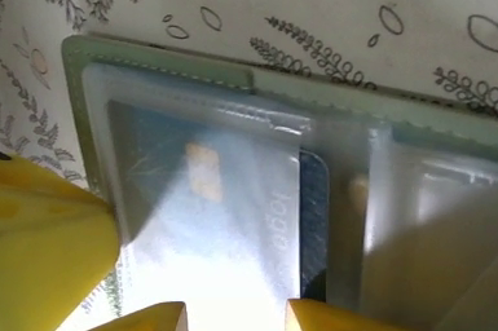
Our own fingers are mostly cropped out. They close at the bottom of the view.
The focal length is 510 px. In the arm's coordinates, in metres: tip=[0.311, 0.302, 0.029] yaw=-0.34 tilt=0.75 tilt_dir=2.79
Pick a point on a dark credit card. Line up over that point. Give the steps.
Dark credit card: at (313, 242)
Where the gripper would land: (270, 296)
Gap right in the image ≈ 0.009 m
Gap up in the image ≈ 0.018 m
Image right, in the arm's axes = (cos(yaw), sin(yaw)) = (cos(-0.34), sin(-0.34)) = (0.943, -0.333)
Image up, in the arm's axes = (-sin(yaw), cos(yaw)) = (0.333, 0.943)
Move = gap right * image right + gap up * image up = 0.009 * (0.943, -0.333) + 0.018 * (0.333, 0.943) = (0.014, 0.014) m
Target = tip + move = (0.311, 0.302) + (0.014, 0.014) = (0.325, 0.316) m
Distance to move = sqrt(0.014^2 + 0.014^2) = 0.01980 m
Lined up before the move (within 0.02 m)? 0.01980 < 0.02, so yes
